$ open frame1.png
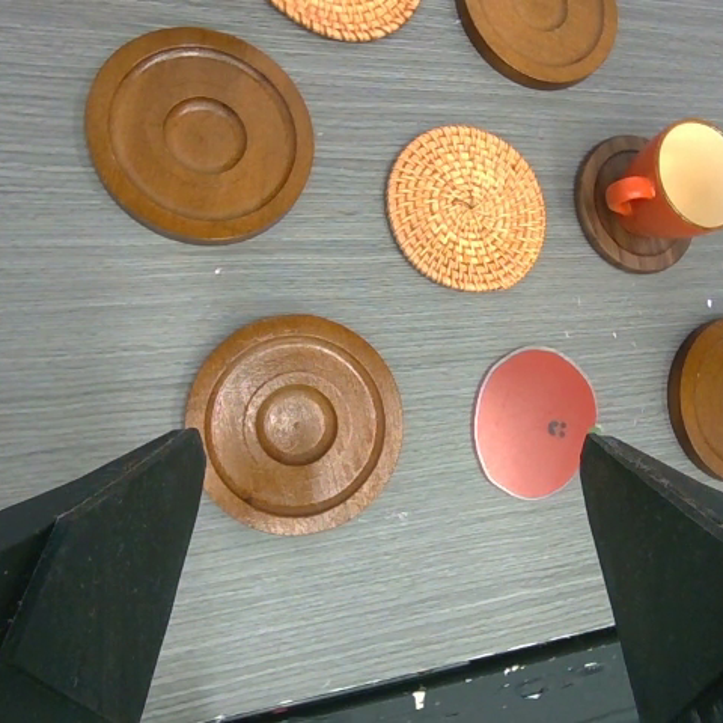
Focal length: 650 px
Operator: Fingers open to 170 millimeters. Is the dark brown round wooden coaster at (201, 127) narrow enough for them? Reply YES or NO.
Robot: YES.
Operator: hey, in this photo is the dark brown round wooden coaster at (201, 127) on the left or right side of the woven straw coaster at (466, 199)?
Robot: Left.
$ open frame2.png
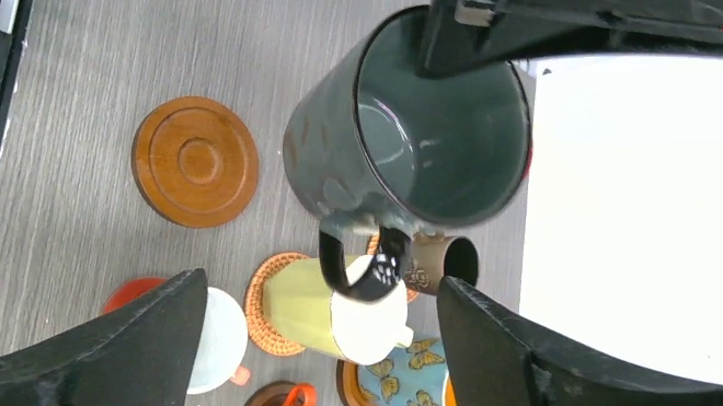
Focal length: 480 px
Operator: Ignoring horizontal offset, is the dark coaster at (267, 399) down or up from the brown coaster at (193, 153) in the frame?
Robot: Down.
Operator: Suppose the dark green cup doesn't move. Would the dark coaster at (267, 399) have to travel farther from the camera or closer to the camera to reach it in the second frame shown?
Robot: Closer.
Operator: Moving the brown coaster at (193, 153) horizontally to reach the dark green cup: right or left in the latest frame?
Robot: Right.
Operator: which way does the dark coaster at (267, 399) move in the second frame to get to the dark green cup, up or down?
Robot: Up.
